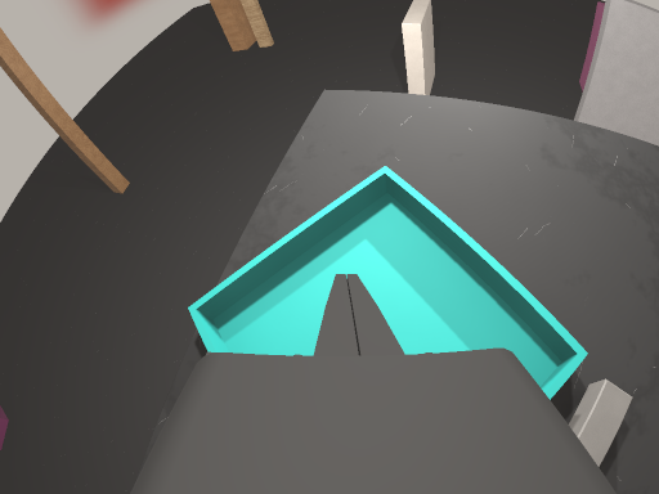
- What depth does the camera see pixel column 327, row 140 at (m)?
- Pixel column 327, row 140 sits about 0.412 meters away.
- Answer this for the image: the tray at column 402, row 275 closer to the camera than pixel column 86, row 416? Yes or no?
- yes
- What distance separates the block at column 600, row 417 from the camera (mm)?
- Roughly 168 millimeters from the viewpoint.
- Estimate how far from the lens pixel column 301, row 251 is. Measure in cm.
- Roughly 32.8 centimeters from the viewpoint.
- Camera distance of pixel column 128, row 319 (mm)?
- It's about 1464 millimeters away.
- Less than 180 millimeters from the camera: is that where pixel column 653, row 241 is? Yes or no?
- no
